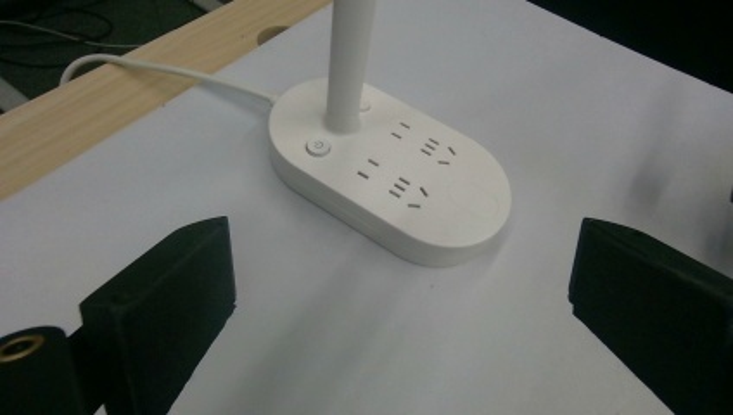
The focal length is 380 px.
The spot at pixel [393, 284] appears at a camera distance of 241 mm.
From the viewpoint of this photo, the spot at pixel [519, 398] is 214 mm away.
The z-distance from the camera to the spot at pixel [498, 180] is 259 mm.
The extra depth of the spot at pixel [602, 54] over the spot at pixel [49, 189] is 166 mm.
